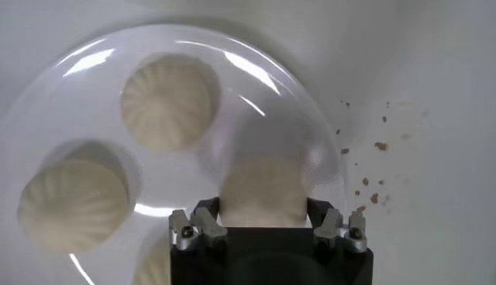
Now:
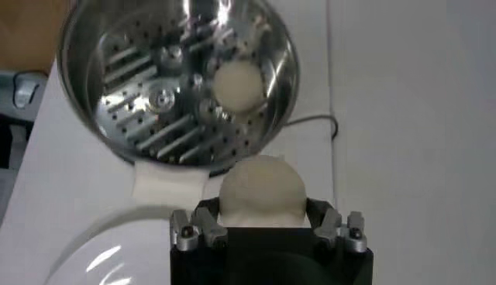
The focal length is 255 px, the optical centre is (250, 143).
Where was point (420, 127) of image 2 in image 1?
out of view
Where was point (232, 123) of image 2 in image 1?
out of view
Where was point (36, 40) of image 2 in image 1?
out of view
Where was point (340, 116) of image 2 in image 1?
out of view
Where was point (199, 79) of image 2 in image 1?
out of view
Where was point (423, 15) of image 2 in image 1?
out of view
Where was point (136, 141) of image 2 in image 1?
out of view
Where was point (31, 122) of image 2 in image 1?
out of view
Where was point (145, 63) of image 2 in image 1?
out of view
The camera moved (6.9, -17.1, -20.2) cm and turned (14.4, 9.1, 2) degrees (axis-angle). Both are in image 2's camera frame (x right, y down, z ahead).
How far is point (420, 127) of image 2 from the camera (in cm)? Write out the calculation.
Match in image 1: out of view, so can't triangulate
Depth by eye ≈ 66.1 cm
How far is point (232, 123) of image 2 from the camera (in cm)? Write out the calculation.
Match in image 1: out of view, so can't triangulate
Depth by eye ≈ 39.0 cm
